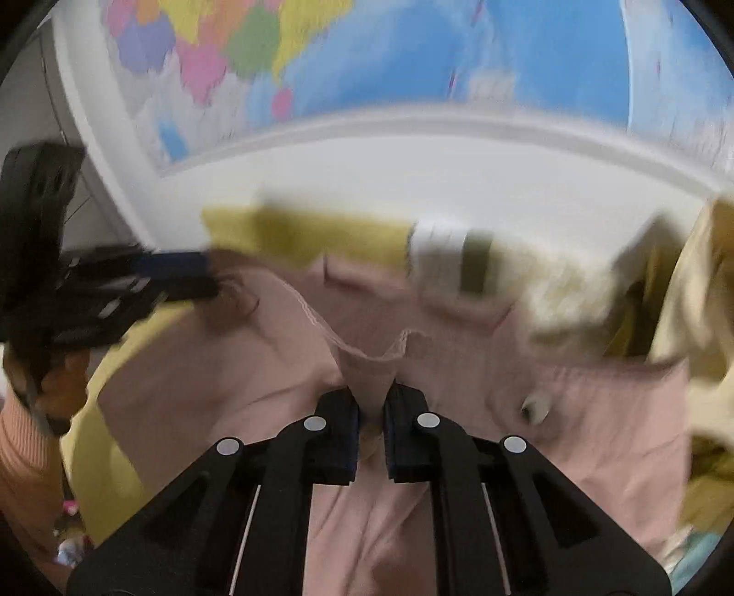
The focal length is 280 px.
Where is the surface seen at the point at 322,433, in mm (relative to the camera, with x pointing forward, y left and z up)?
(70, 12, -37)

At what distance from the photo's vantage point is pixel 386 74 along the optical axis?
0.146 m

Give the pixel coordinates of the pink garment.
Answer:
(436, 366)

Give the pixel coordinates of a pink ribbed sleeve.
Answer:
(27, 440)

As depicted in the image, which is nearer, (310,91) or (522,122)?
(522,122)

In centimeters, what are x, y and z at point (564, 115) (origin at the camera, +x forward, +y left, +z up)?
(10.6, -11.2, 10.4)

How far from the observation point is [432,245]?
0.238 meters

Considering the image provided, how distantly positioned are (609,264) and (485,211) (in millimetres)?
109

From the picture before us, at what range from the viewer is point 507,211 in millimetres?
180

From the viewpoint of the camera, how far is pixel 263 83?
19.4 centimetres

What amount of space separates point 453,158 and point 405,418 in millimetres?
169

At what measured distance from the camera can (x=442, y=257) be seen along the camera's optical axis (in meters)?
0.239

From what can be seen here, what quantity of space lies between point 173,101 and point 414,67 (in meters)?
0.373

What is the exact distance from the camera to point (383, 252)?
27.6 cm

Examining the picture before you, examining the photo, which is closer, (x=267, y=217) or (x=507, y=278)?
(x=507, y=278)

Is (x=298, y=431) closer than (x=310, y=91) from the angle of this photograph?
Yes

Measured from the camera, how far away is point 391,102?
161 mm

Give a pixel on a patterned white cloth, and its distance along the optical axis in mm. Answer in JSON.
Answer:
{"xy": [440, 256], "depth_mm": 240}

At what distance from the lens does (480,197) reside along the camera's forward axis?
184mm

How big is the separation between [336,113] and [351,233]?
0.412 feet
